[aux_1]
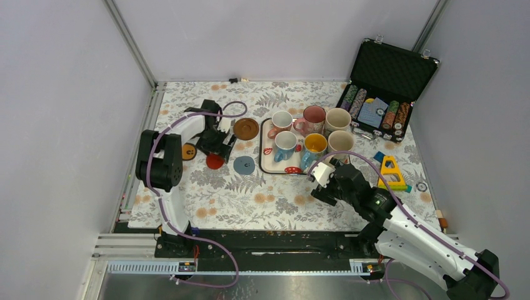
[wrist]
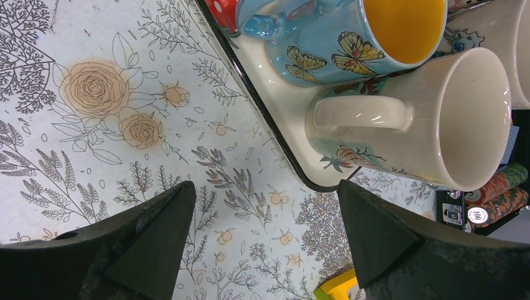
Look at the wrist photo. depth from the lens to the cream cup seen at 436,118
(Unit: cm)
Roughly 15.2 cm
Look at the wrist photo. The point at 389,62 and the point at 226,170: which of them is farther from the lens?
The point at 226,170
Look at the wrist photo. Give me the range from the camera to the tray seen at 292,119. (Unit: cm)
Roughly 26.9 cm
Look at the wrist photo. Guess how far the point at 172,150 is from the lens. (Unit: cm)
Roughly 22.2 cm
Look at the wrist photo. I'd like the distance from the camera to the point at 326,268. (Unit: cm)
Roughly 31.7 cm
